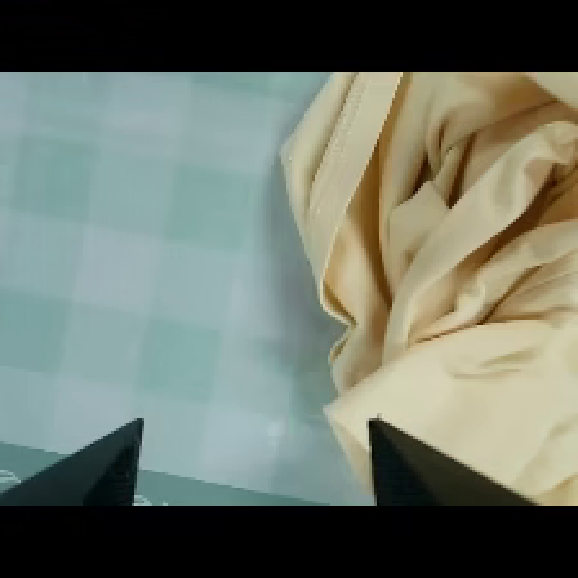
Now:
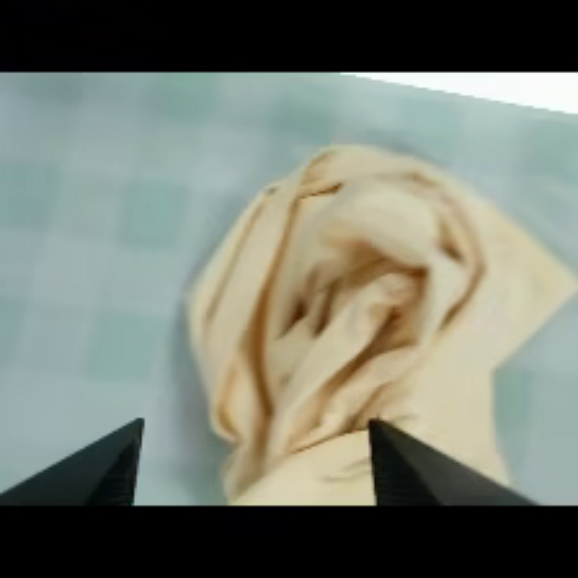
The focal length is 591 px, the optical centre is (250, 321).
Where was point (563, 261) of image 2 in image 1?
out of view
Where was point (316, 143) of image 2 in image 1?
out of view
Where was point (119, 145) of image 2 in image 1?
out of view
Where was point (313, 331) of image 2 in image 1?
[443, 197]
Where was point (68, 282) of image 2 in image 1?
[144, 130]
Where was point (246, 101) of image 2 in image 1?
out of view
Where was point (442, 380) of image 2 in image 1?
out of view
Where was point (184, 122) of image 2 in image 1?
out of view
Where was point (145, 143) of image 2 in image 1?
out of view
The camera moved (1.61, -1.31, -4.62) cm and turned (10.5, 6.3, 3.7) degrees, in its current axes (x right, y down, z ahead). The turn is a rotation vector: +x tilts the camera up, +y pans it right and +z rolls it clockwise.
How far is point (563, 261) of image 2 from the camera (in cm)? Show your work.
Match in image 1: out of view, so can't triangulate
Depth ≈ 36.3 cm
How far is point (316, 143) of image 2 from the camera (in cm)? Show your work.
Match in image 1: out of view, so can't triangulate
Depth ≈ 37.2 cm
